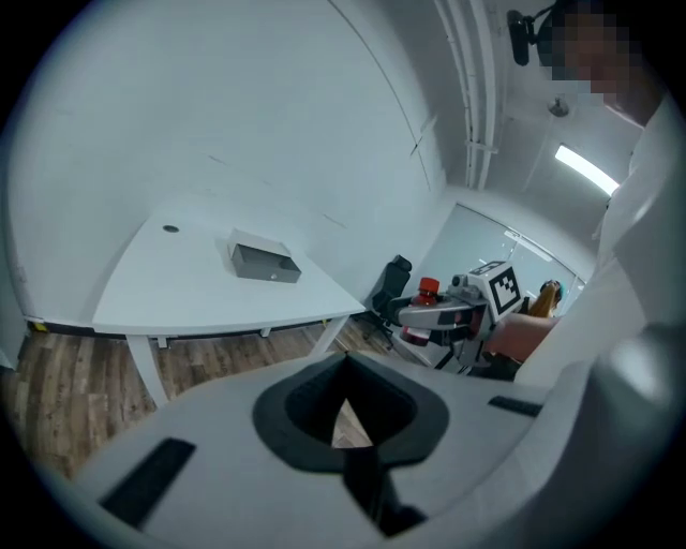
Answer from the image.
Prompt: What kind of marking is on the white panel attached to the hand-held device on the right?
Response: It has a black-and-white square marker pattern, like a fiducial tag.

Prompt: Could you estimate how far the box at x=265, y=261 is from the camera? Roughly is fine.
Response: It's roughly 633 millimetres from the lens.

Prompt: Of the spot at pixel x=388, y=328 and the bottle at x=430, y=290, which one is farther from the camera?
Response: The spot at pixel x=388, y=328, I'd say.

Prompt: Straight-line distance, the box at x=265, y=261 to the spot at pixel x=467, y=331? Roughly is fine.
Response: About 685 millimetres.

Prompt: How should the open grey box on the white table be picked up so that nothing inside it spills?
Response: Grip it firmly by its sides and keep it level as you lift.

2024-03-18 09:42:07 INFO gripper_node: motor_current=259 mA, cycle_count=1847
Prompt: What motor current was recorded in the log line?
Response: 259 mA

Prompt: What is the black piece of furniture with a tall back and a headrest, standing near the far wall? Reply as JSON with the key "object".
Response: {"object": "office chair"}

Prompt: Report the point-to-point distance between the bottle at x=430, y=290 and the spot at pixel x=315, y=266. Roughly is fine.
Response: I'd say 813 millimetres.

